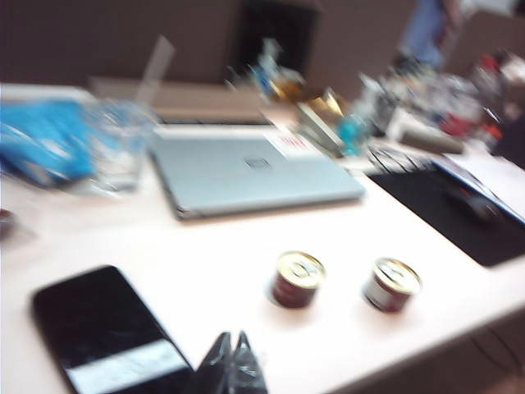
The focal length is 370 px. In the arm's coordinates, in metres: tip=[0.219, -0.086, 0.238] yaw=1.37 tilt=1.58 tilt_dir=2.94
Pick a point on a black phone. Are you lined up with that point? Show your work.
Black phone: pixel (107, 341)
Spot straight below the gripper: below the image
Offset right in the image ≈ -0.097 m
Offset up in the image ≈ 0.153 m
Image right, in the arm's axes = (cos(yaw), sin(yaw)) = (cos(1.37), sin(1.37)) = (0.199, 0.980)
Image up, in the arm's axes = (-sin(yaw), cos(yaw)) = (-0.980, 0.199)
Move = offset right * image right + offset up * image up = -0.097 * (0.199, 0.980) + 0.153 * (-0.980, 0.199) = (-0.169, -0.065) m
Goal = tip + move = (0.219, -0.086) + (-0.169, -0.065) = (0.050, -0.151) m
Length of the move = sqrt((-0.169)^2 + (-0.065)^2) = 0.181 m
Lined up (within 0.02 m)? 0.181 >= 0.02, so no
